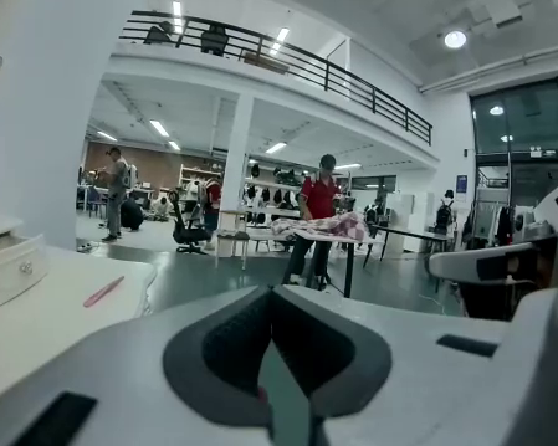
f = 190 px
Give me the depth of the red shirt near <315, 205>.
It's 2.07 m away.
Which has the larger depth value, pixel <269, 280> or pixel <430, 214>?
Pixel <430, 214>, by depth.
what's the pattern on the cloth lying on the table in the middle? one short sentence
It has a pink and white checked pattern.
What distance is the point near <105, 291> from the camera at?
Roughly 0.26 m.
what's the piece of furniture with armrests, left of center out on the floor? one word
Chair
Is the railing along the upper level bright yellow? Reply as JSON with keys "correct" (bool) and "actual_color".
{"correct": false, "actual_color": "black"}
